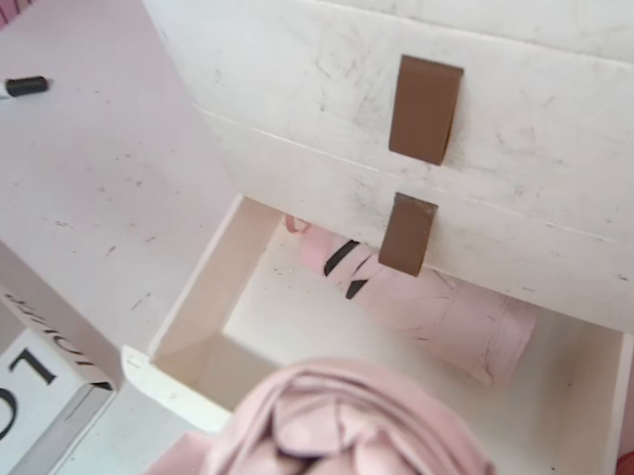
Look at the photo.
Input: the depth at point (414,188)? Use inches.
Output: It's about 8.1 in away.
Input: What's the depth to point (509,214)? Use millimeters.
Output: It's 189 mm away.
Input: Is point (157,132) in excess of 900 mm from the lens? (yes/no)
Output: No
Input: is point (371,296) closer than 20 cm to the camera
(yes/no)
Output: No
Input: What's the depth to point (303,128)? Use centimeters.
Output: 20.8 cm from the camera.
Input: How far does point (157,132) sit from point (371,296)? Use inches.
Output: Looks like 10.3 in.
